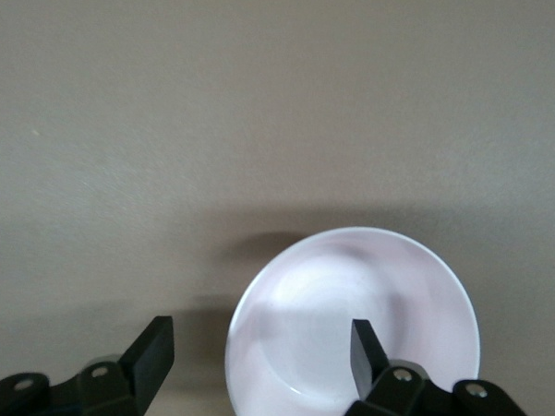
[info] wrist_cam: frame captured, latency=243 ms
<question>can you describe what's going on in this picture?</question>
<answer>a pale, shiny bowl sits on a plain beige-grey surface, with a soft shadow around it. two black gripper fingers with screws reach in from the bottom, and the right one overlaps the bowl.</answer>
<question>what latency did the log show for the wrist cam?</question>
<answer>the log shows a latency of 243 ms.</answer>
<question>Does the spot at (225,27) fall at a range of less than 8.8 cm from the camera?</question>
<answer>Nope</answer>
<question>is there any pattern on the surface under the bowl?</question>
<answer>no, it's mostly plain with a faint sheen and no obvious pattern.</answer>
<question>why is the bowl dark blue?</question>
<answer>it isn't dark blue, it's a very pale pinkish white.</answer>
<question>Give me the range from the camera to the pink bowl at (392,289).</question>
<answer>I'd estimate 20.4 cm.</answer>
